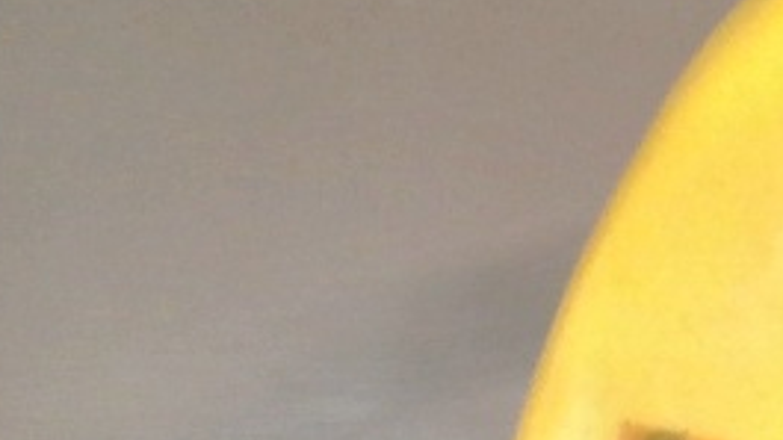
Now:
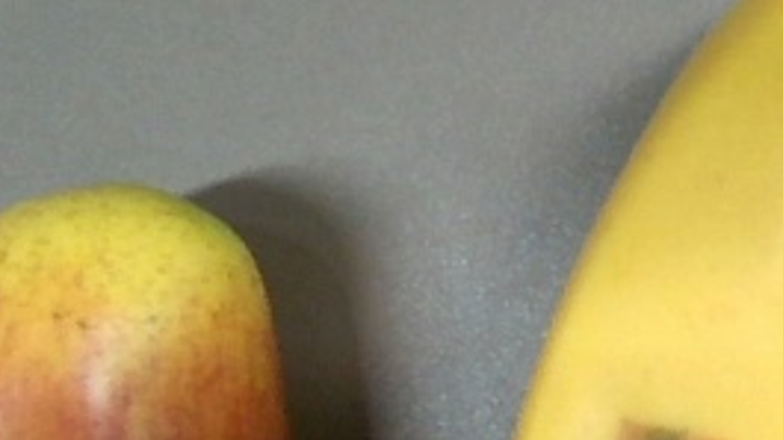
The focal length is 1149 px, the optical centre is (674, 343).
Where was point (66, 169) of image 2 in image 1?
out of view
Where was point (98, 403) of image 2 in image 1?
out of view
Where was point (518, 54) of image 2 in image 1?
out of view
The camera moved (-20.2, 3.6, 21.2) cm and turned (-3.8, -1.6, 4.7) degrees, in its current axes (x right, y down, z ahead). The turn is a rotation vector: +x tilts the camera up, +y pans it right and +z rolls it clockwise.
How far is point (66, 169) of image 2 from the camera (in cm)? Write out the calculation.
Match in image 1: out of view, so can't triangulate
Depth by eye ≈ 18.4 cm
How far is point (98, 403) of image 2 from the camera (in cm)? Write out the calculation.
Match in image 1: out of view, so can't triangulate
Depth by eye ≈ 13.6 cm
